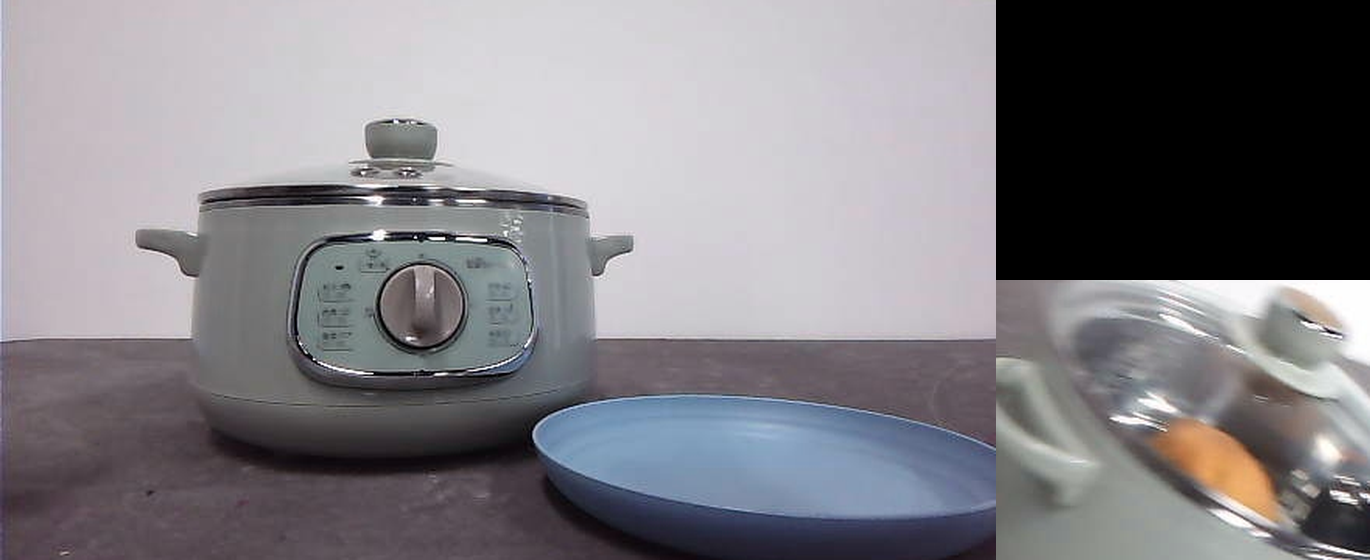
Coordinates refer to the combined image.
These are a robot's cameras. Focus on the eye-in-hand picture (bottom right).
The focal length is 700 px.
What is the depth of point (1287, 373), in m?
0.342
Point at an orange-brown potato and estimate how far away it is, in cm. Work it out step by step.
Pixel: (1217, 464)
Opposite edges: (1167, 428), (1278, 502)
Apparent size = sqrt((1278 - 1167)**2 + (502 - 428)**2) = 133 px
Actual size ~ 7.5 cm
Distance = focal length * actual size / apparent size = 700 * 7.5 / 133 = 39.5 cm
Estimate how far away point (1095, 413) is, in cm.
28.8
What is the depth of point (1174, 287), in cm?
44.1
